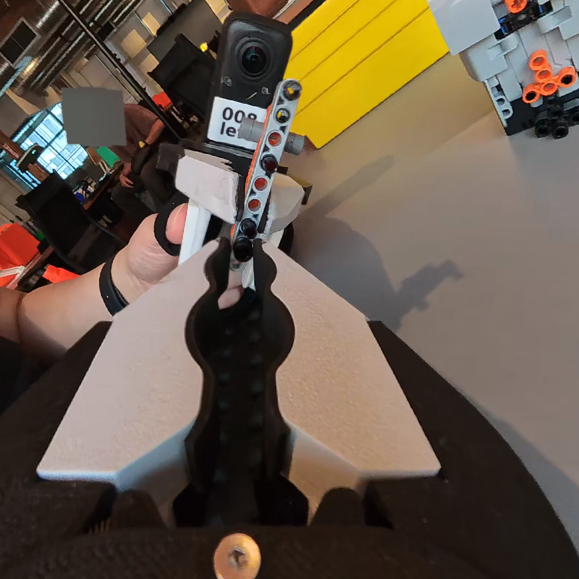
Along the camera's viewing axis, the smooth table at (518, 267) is 20.3 centimeters out.
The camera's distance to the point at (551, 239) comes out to 20.3 centimeters.
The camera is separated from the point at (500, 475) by 6.9 centimeters.
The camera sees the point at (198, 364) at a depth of 8.5 centimeters.
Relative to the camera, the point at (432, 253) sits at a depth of 24.5 centimeters.
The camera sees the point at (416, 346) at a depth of 20.6 centimeters.
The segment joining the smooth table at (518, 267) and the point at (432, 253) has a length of 4.9 centimeters.
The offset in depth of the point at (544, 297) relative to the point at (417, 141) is -16.4 centimeters.
